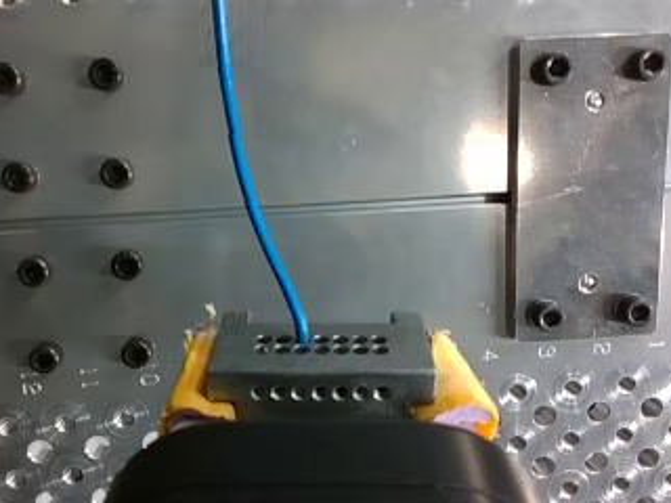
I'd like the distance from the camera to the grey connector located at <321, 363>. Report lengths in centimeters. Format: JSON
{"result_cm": 11.1}
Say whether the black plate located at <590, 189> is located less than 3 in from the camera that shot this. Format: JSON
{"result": false}
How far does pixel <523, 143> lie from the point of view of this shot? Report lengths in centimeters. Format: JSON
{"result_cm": 20.9}
